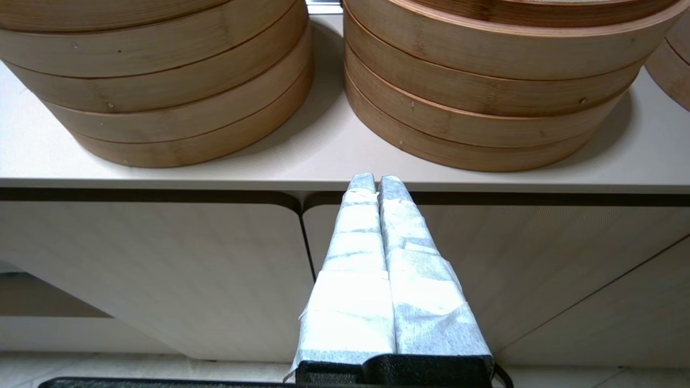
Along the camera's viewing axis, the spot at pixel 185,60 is 252 millimeters out.
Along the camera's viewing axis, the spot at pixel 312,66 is 385 millimeters out.
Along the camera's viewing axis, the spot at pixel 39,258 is 496 millimeters out.
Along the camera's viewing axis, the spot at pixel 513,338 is 857 millimeters out.
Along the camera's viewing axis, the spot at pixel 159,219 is 390 millimeters out.
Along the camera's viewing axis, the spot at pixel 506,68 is 233 millimeters out.
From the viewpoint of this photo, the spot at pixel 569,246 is 419 millimeters away.
